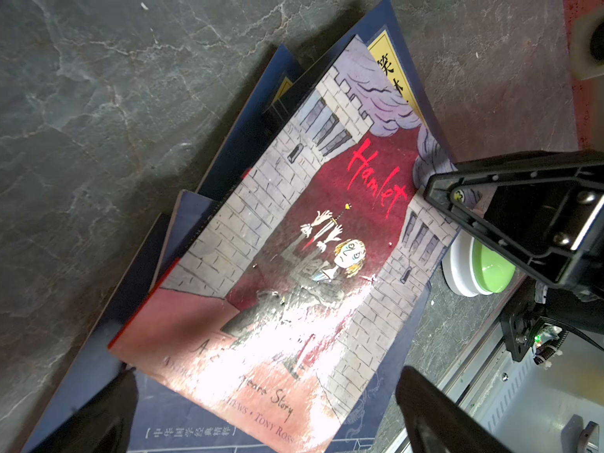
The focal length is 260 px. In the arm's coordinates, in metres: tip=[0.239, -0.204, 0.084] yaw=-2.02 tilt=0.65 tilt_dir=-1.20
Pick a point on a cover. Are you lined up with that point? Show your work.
Cover: at (269, 324)
Going straight down, the gripper lands at: (229, 339)
Gap right in the picture ≈ 0.022 m
Gap up in the picture ≈ 0.004 m
Picture right, in the arm's axes = (cos(yaw), sin(yaw)) = (cos(-2.02), sin(-2.02)) = (-0.434, -0.901)
Picture up, in the arm's axes = (-sin(yaw), cos(yaw)) = (0.901, -0.434)
Move = gap right × picture right + gap up × picture up = 0.022 × (-0.434, -0.901) + 0.004 × (0.901, -0.434) = (-0.006, -0.022) m
Target = tip + move = (0.239, -0.204) + (-0.006, -0.022) = (0.233, -0.226) m
Length of the move = √((-0.006)² + (-0.022)²) = 0.023 m
Lined up (within 0.02 m)? 0.023 ≥ 0.02, so no
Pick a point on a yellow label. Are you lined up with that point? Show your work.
Yellow label: at (381, 47)
Going straight down, the gripper lands at: (229, 339)
Gap right in the picture ≈ 0.119 m
Gap up in the picture ≈ 0.175 m
Picture right, in the arm's axes = (cos(yaw), sin(yaw)) = (cos(-2.02), sin(-2.02)) = (-0.434, -0.901)
Picture up, in the arm's axes = (-sin(yaw), cos(yaw)) = (0.901, -0.434)
Move = gap right × picture right + gap up × picture up = 0.119 × (-0.434, -0.901) + 0.175 × (0.901, -0.434) = (0.106, -0.183) m
Target = tip + move = (0.239, -0.204) + (0.106, -0.183) = (0.345, -0.387) m
Length of the move = √(0.106² + (-0.183)²) = 0.211 m
Lined up (within 0.02 m)? 0.211 ≥ 0.02, so no
